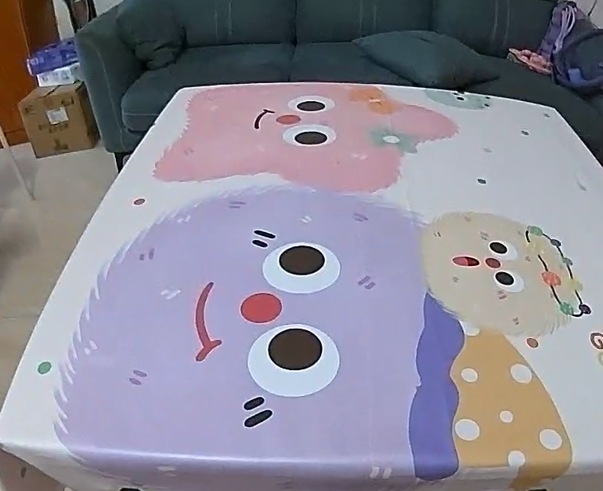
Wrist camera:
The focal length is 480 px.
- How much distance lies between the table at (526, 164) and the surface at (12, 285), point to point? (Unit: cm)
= 152.7
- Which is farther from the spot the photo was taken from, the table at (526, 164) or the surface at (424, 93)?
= surface at (424, 93)
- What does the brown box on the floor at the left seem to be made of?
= Cardboard
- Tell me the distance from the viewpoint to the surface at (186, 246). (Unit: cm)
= 45.5
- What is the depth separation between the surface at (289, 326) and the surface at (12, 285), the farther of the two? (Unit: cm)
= 104.7
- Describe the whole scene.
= A table with a white cover printed with fuzzy cartoon characters in purple, pink and beige fills most of the view, with nothing placed on it. Behind it is a dark sofa with a cushion and some purple items at the right end. A brown box with purple packages on top sits on the floor at the left.
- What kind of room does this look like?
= It looks like a living room with a sofa and a light-coloured floor.
